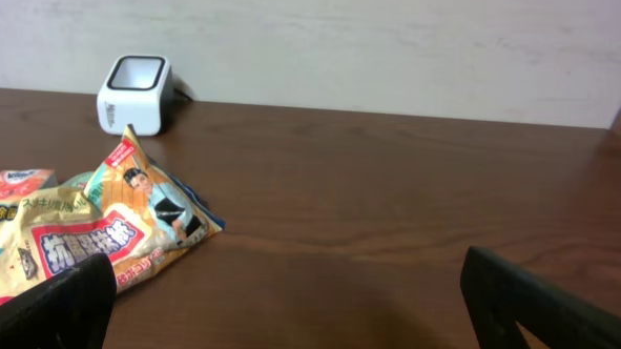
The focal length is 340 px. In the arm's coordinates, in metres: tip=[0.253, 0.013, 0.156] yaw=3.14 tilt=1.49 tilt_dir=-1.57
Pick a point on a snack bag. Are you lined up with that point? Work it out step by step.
Snack bag: at (15, 184)
Going straight down, the gripper lands: below the image
Offset right in the image ≈ -0.265 m
Offset up in the image ≈ 0.216 m
Image right, in the arm's axes = (cos(yaw), sin(yaw)) = (cos(3.14), sin(3.14)) = (-1.000, 0.002)
Image up, in the arm's axes = (-sin(yaw), cos(yaw)) = (-0.002, -1.000)
Move = offset right × image right + offset up × image up = -0.265 × (-1.000, 0.002) + 0.216 × (-0.002, -1.000) = (0.265, -0.217) m
Target = tip + move = (0.253, 0.013) + (0.265, -0.217) = (0.518, -0.204) m
Distance to move = √(0.265² + (-0.217)²) = 0.343 m
Lined up (within 0.02 m)? 0.343 ≥ 0.02, so no
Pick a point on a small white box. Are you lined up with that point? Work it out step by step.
Small white box: at (133, 102)
Going straight down, the gripper lands: below the image
Offset right in the image ≈ -0.201 m
Offset up in the image ≈ 0.374 m
Image right, in the arm's axes = (cos(yaw), sin(yaw)) = (cos(3.14), sin(3.14)) = (-1.000, 0.002)
Image up, in the arm's axes = (-sin(yaw), cos(yaw)) = (-0.002, -1.000)
Move = offset right × image right + offset up × image up = -0.201 × (-1.000, 0.002) + 0.374 × (-0.002, -1.000) = (0.200, -0.374) m
Target = tip + move = (0.253, 0.013) + (0.200, -0.374) = (0.453, -0.361) m
Distance to move = √(0.200² + (-0.374)²) = 0.424 m
Lined up (within 0.02 m)? 0.424 ≥ 0.02, so no
